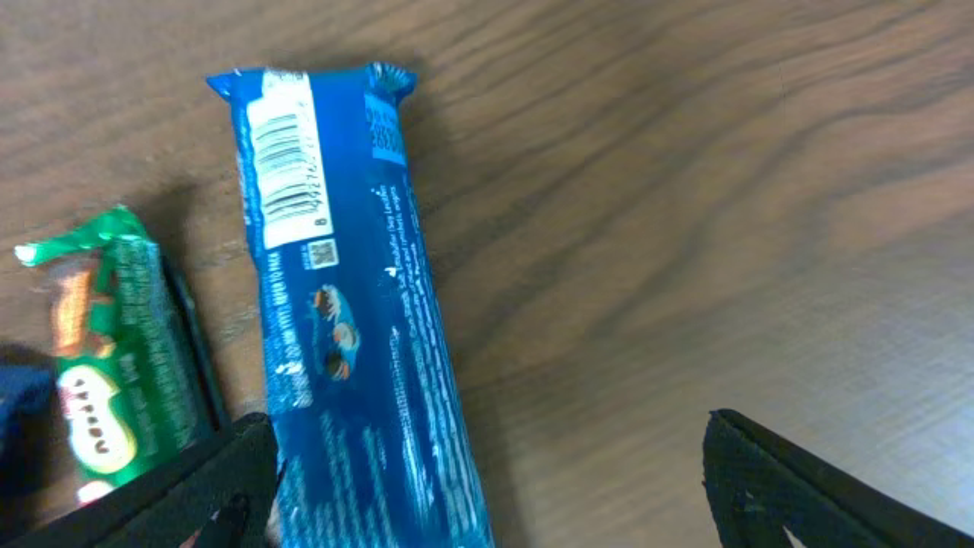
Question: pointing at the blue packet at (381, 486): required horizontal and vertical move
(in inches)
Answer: Jog 0.9 in left and 0.6 in down.

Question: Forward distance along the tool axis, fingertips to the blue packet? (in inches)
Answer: 0.2 in from the fingertips.

